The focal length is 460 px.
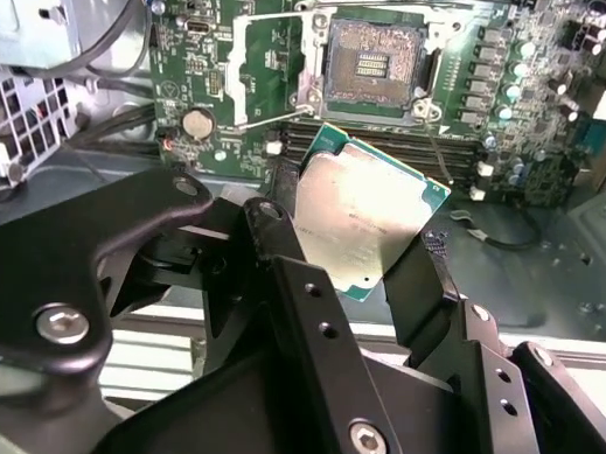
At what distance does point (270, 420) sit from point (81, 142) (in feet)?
1.077

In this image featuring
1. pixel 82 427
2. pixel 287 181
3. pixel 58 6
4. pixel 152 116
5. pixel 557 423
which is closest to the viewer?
pixel 82 427

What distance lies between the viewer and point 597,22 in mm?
272

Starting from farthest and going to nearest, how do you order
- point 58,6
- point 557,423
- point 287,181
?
point 58,6 > point 287,181 > point 557,423

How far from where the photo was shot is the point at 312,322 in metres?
0.079

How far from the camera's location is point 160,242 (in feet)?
0.339

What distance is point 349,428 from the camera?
0.062 meters

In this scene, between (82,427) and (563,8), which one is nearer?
(82,427)

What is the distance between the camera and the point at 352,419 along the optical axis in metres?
0.064

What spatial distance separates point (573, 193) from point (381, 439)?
0.328m

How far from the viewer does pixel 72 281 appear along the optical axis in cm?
7.0

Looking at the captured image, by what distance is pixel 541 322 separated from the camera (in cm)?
24.7

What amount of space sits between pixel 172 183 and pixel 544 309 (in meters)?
0.231

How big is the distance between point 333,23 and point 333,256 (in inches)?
7.26

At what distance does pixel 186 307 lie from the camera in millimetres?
221

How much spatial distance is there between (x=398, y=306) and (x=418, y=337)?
0.052 ft

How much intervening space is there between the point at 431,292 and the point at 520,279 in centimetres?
17.6

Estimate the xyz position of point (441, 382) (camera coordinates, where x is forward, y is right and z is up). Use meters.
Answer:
(0.094, 0.029, -0.032)

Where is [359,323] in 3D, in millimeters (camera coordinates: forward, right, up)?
(221, 27, -47)

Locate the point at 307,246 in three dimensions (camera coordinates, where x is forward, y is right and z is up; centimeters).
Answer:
(15.1, 0.2, -0.7)

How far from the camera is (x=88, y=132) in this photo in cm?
34.0

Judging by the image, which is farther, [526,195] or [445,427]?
[526,195]

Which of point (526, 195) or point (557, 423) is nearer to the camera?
point (557, 423)
